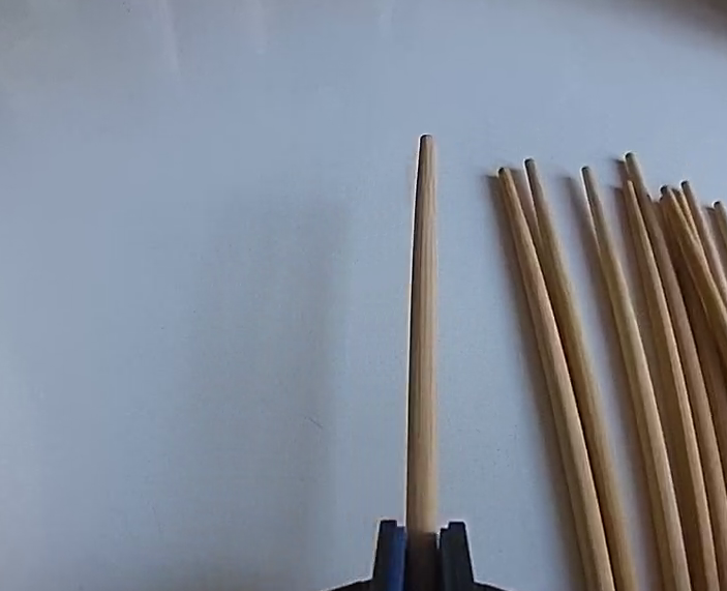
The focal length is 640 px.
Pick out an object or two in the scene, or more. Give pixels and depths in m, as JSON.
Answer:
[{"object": "held chopstick", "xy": [420, 351], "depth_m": 0.152}]

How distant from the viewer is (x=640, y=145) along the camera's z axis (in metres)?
0.265

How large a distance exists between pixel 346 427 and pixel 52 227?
0.444ft

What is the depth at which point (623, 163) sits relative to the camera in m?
0.255

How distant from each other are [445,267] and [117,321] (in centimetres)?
10.8

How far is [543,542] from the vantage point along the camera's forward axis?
15.3 centimetres

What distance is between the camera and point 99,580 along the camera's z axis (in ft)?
0.463

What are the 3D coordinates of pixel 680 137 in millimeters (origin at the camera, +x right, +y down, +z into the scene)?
(151, -81, 275)

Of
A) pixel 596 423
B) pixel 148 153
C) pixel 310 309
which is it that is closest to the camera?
pixel 596 423

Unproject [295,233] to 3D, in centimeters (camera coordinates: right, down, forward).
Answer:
(-2.3, -2.1, 21.6)

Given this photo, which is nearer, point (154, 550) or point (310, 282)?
point (154, 550)

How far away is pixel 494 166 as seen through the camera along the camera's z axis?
0.803ft

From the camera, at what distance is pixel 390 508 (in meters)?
0.158

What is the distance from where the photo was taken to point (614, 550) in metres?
0.148

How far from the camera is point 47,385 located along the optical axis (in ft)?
0.575

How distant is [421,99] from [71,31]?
204mm

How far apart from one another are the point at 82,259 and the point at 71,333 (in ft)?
0.103

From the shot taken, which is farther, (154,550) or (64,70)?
(64,70)
